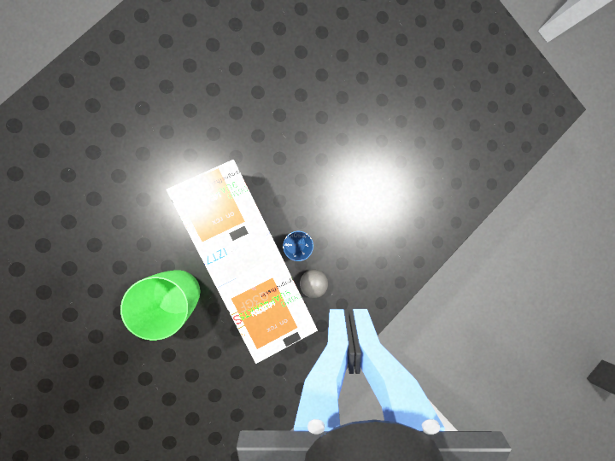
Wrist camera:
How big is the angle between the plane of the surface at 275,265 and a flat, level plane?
0 deg

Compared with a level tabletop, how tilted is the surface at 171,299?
0 deg

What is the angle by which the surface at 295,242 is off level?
0 deg

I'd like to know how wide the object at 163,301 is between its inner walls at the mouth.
0.082 m

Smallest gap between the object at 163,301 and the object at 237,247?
0.046 m

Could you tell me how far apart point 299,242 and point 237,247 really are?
0.150 m

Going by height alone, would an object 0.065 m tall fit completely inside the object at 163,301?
yes

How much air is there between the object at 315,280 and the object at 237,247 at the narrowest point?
0.005 m

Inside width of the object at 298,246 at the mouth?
0.046 m

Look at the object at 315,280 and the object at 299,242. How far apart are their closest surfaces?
0.027 m

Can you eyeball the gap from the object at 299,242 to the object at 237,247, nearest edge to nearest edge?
0.007 m

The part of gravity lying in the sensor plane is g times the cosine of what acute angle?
82 deg

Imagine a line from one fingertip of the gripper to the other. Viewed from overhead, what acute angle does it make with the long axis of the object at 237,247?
66 deg

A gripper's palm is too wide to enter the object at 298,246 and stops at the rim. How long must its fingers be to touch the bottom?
0.054 m

